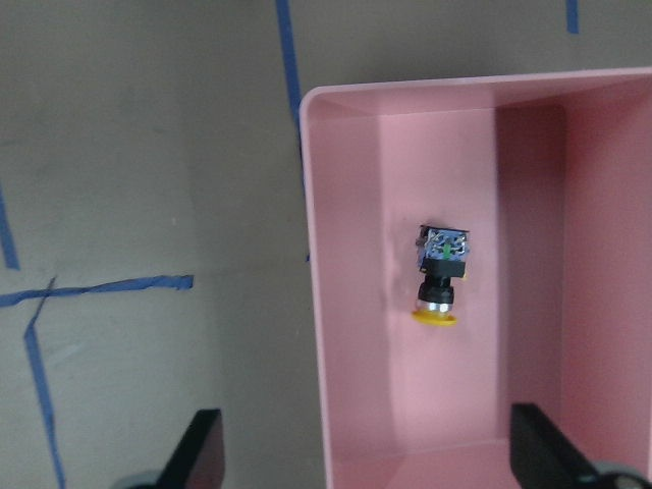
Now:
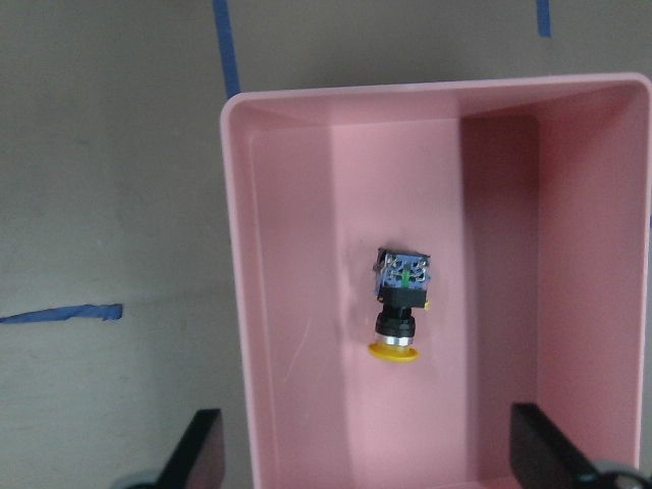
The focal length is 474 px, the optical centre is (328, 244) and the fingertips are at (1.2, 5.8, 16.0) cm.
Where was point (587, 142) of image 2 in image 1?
[610, 130]
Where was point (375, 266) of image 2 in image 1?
[417, 241]
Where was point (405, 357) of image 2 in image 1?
[446, 320]
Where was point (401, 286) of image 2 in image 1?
[443, 258]
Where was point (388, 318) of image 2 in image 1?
[431, 287]
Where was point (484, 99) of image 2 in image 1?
[517, 91]
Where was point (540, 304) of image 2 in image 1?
[565, 279]
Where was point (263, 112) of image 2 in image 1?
[331, 104]
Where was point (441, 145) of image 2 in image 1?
[478, 132]
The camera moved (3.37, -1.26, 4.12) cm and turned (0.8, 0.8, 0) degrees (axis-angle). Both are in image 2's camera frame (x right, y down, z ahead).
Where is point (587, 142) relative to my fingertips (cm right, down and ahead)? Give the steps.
Match in image 1: (610, 130)
Lens distortion: small, but there's too little parallax to triangulate reliably
Depth by eye ≈ 31.2 cm
Right of the camera = (x − centre x) × depth / focal length = (587 − 328) × 31.2 / 474 = 17.0 cm
Down from the camera = (y − centre y) × depth / focal length = (142 − 244) × 31.2 / 474 = -6.7 cm
Offset = (right, down, depth) − fingertips = (17.0, -6.7, 31.2) − (1.2, 5.8, 16.0) = (15.8, -12.5, 15.2) cm
Between the fingers? no
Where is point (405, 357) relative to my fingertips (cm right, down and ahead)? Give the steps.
Match in image 1: (446, 320)
Lens distortion: small
Without the rotation = (446, 320) rotated by (-0.8, -0.8, 0) degrees = (439, 327)
Shift in x = 439 − 405 = 34 px
Pixels from centre = 439 − 328 = 111 px
Depth = (focal length × move right − pixels from centre × move ahead) / shift = (474 × 3.37 − 111 × 4.12) / 34 = (1597.38 − 457.32) / 34 = 1140.06 / 34 = 33.5 cm
Right of the camera = (x − centre x) × depth / focal length = (405 − 328) × 33.5 / 474 = 5.4 cm
Down from the camera = (y − centre y) × depth / focal length = (357 − 244) × 33.5 / 474 = 8.0 cm
Offset = (right, down, depth) − fingertips = (5.4, 8.0, 33.5) − (1.2, 5.8, 16.0) = (4.2, 2.2, 17.5) cm
Between the fingers? no
